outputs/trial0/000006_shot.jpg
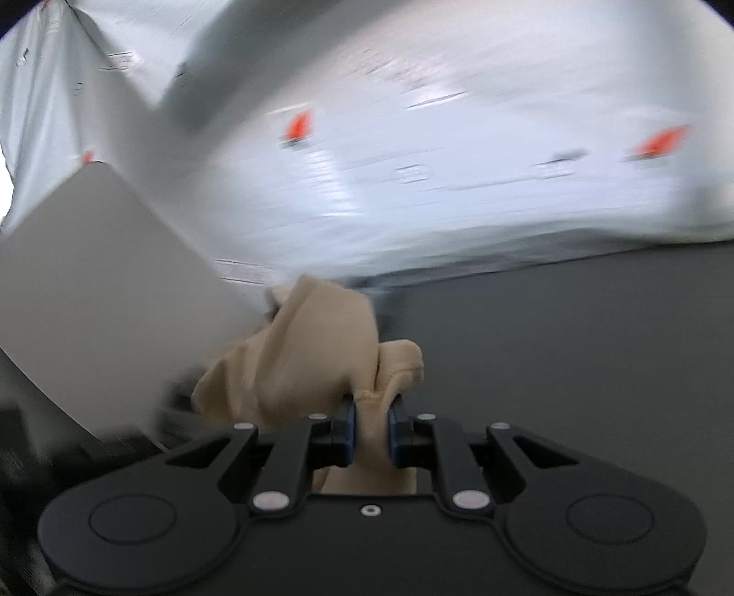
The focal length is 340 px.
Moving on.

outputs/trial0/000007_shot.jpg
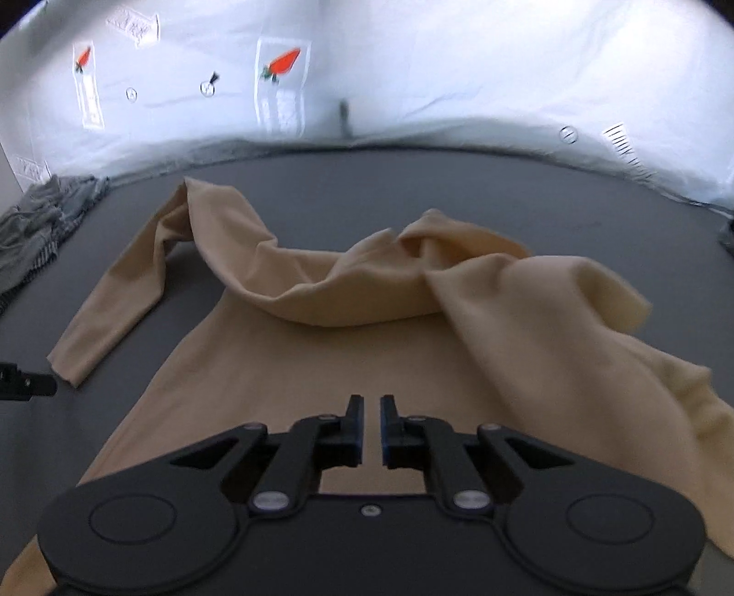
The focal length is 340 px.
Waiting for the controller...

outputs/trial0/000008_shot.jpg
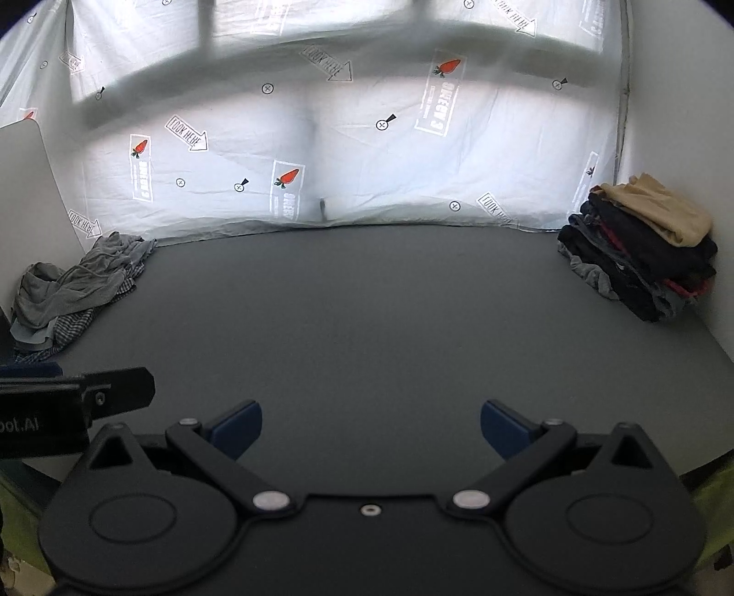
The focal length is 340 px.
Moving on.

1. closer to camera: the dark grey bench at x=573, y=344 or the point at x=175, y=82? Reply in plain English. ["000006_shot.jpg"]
The dark grey bench at x=573, y=344 is closest.
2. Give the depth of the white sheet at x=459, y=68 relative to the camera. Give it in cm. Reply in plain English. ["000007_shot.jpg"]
About 35.5 centimetres.
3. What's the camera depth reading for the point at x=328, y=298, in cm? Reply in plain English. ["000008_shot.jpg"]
It's roughly 62.3 centimetres from the lens.
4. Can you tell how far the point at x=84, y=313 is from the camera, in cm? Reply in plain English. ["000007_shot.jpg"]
I'd say 22.9 centimetres.
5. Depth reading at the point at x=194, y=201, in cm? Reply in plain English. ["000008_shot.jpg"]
It's 82.7 centimetres away.
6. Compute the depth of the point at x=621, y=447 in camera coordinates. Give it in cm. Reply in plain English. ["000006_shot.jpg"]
The depth is 21.9 centimetres.
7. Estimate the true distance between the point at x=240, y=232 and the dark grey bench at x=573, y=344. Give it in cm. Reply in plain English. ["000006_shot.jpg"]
Around 56.9 centimetres, point to point.
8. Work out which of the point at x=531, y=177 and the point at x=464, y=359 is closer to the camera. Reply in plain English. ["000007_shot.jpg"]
The point at x=464, y=359 sits closer.
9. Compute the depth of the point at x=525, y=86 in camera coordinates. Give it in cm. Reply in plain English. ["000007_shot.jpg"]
The point at x=525, y=86 sits about 35.5 centimetres away.
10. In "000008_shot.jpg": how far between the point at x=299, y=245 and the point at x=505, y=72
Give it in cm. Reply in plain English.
approx 68.2 centimetres
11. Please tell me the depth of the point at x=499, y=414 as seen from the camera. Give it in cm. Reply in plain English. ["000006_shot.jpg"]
I'd estimate 31.0 centimetres.
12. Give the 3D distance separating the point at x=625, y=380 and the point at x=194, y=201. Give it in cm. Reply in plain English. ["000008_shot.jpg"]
It comes to 107.6 centimetres.
